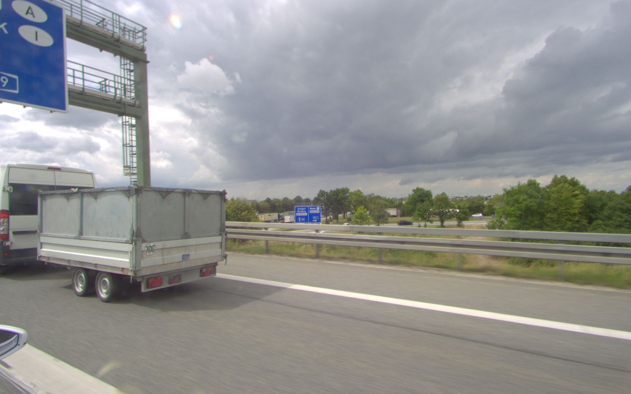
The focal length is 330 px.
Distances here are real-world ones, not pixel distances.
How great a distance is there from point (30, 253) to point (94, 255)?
9.29ft

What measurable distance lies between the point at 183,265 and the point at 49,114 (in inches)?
511

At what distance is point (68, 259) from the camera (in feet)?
18.6

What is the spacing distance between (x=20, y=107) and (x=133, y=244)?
12.1 metres

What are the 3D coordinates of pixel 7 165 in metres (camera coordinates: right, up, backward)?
(-6.62, 0.66, -7.14)

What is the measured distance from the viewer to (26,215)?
6764 mm

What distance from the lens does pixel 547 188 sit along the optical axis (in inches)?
2123

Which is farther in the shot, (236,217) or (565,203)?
(565,203)

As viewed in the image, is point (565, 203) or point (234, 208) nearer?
point (234, 208)

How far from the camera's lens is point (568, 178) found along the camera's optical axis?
4887 cm

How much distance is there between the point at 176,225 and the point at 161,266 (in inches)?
22.7

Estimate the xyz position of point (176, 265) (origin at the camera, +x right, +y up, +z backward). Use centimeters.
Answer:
(-197, -94, -466)

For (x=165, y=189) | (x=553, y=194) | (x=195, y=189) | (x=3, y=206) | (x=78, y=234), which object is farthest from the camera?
(x=553, y=194)

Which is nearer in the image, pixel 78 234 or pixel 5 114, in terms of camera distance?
pixel 78 234

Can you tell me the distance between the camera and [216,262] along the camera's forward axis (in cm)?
534

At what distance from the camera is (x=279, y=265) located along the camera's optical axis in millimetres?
8485

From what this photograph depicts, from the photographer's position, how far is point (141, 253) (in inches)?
182

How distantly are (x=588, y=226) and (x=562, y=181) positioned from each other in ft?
24.5

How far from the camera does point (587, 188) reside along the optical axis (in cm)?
4985

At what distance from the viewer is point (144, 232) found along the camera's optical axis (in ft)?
15.3

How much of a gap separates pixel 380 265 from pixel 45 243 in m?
7.33

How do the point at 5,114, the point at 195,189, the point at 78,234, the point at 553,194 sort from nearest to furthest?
the point at 195,189 < the point at 78,234 < the point at 5,114 < the point at 553,194

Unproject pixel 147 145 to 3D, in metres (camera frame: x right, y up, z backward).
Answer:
(-8.80, 2.60, -17.35)
